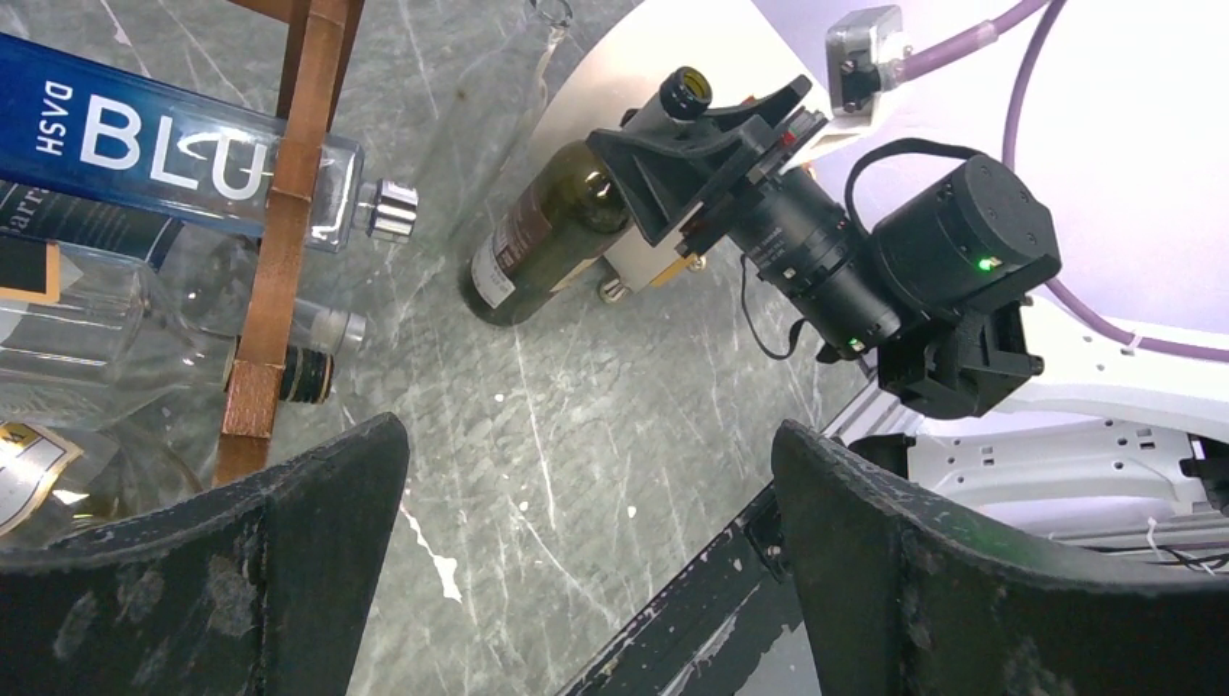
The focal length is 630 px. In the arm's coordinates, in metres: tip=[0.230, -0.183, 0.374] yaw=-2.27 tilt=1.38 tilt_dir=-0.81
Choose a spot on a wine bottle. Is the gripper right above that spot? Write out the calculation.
Wine bottle: at (113, 138)
Where the gripper would land: (331, 573)
Offset right in the picture ≈ -0.154 m
Offset up in the picture ≈ 0.154 m
Picture right, in the arm's axes = (cos(yaw), sin(yaw)) = (cos(-2.27), sin(-2.27)) = (-0.644, -0.765)
Picture up, in the arm's axes = (-sin(yaw), cos(yaw)) = (0.765, -0.644)
Move = offset right × picture right + offset up × picture up = -0.154 × (-0.644, -0.765) + 0.154 × (0.765, -0.644) = (0.217, 0.019) m
Target = tip + move = (0.230, -0.183) + (0.217, 0.019) = (0.447, -0.164) m
Length of the move = √(0.217² + 0.019²) = 0.218 m
Lined up (within 0.02 m)? 0.218 ≥ 0.02, so no
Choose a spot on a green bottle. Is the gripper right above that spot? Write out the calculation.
Green bottle: at (565, 221)
Where the gripper would land: (331, 573)
Offset right in the picture ≈ 0.080 m
Offset up in the picture ≈ 0.217 m
Picture right, in the arm's axes = (cos(yaw), sin(yaw)) = (cos(-2.27), sin(-2.27)) = (-0.644, -0.765)
Picture up, in the arm's axes = (-sin(yaw), cos(yaw)) = (0.765, -0.644)
Move = offset right × picture right + offset up × picture up = 0.080 × (-0.644, -0.765) + 0.217 × (0.765, -0.644) = (0.114, -0.201) m
Target = tip + move = (0.230, -0.183) + (0.114, -0.201) = (0.344, -0.384) m
Length of the move = √(0.114² + (-0.201)²) = 0.231 m
Lined up (within 0.02 m)? 0.231 ≥ 0.02, so no
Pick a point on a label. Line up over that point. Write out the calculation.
Label: at (36, 453)
Where the gripper would land: (331, 573)
Offset right in the picture ≈ -0.159 m
Offset up in the picture ≈ 0.036 m
Picture right, in the arm's axes = (cos(yaw), sin(yaw)) = (cos(-2.27), sin(-2.27)) = (-0.644, -0.765)
Picture up, in the arm's axes = (-sin(yaw), cos(yaw)) = (0.765, -0.644)
Move = offset right × picture right + offset up × picture up = -0.159 × (-0.644, -0.765) + 0.036 × (0.765, -0.644) = (0.130, 0.098) m
Target = tip + move = (0.230, -0.183) + (0.130, 0.098) = (0.360, -0.085) m
Length of the move = √(0.130² + 0.098²) = 0.163 m
Lined up before moving (within 0.02 m)? 0.163 ≥ 0.02, so no
